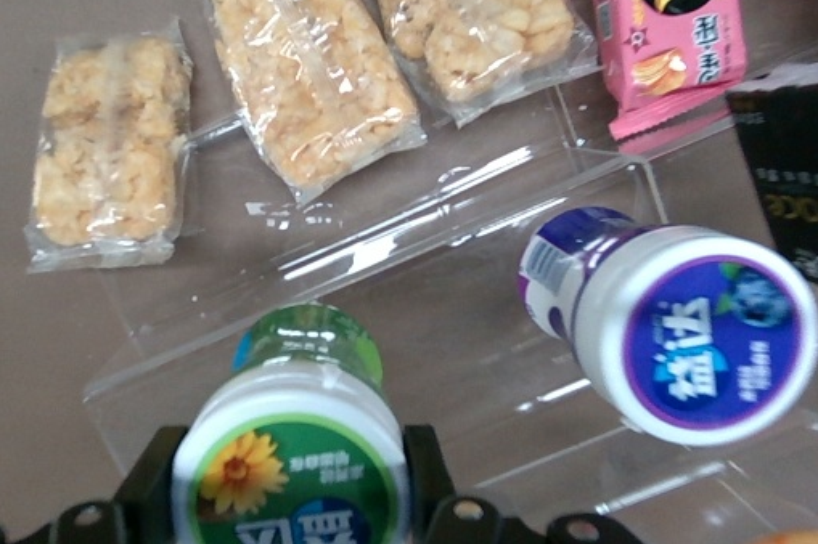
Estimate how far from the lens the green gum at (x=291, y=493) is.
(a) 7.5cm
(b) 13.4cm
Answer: (b)
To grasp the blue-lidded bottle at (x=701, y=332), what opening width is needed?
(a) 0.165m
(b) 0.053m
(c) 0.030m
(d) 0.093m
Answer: (b)
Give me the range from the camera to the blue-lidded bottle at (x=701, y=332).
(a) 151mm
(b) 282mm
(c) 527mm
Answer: (a)
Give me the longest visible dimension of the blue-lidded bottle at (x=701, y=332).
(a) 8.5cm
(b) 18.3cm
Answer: (a)
